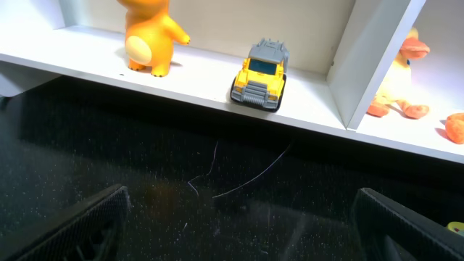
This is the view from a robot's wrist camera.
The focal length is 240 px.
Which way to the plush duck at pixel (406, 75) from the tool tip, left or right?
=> In this image, the plush duck at pixel (406, 75) sits on the gripper's right.
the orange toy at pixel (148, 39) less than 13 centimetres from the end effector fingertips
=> No.
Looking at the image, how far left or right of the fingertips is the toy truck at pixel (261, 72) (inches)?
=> Compared with the fingertips, the toy truck at pixel (261, 72) sits off to the side by 1.0 inches right.
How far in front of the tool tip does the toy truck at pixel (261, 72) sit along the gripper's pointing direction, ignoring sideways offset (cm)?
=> The approach-axis offset between the TCP and the toy truck at pixel (261, 72) is 20.5 centimetres.
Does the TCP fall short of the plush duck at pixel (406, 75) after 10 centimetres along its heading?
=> Yes.
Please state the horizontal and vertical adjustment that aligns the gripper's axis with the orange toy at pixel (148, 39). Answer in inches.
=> Aligning the claw with the orange toy at pixel (148, 39) in the tool frame takes 4.6 inches left and 1.8 inches up.
